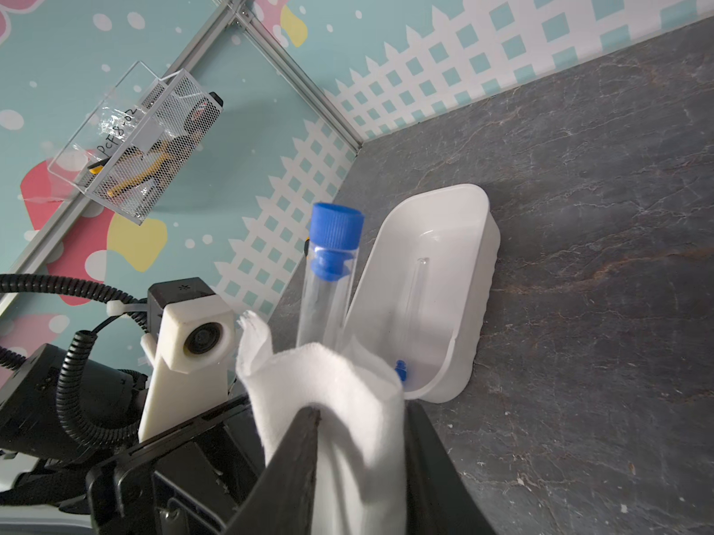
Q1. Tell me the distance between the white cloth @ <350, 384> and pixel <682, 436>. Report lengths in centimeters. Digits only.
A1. 26.4

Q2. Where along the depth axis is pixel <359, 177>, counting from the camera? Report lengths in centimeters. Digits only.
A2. 74.6

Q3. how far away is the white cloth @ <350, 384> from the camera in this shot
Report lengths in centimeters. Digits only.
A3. 8.1

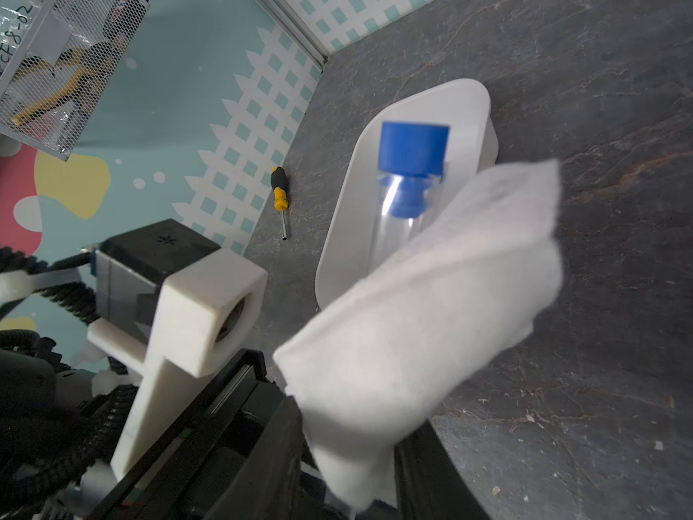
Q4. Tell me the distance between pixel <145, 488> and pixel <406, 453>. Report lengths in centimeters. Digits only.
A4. 9.9

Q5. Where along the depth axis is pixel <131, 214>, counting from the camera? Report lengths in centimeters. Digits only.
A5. 57.4

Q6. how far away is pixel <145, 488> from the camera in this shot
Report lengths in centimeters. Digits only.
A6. 10.7

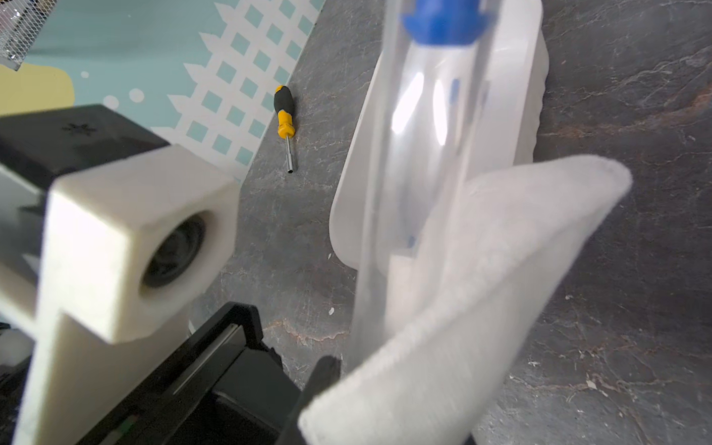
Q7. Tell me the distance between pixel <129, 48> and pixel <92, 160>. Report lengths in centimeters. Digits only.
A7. 62.8

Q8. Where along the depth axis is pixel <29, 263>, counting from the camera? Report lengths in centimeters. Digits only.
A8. 7.7

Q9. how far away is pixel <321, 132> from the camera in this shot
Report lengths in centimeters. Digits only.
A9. 51.0

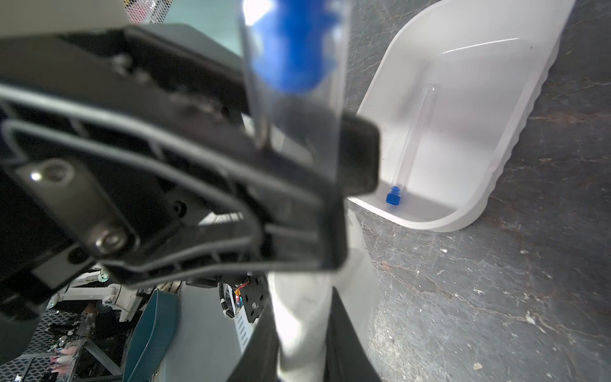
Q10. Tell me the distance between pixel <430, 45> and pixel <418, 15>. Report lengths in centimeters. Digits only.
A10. 4.1

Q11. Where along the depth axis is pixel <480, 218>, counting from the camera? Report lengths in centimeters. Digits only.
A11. 21.2

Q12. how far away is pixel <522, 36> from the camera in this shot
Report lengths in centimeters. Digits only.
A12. 22.9

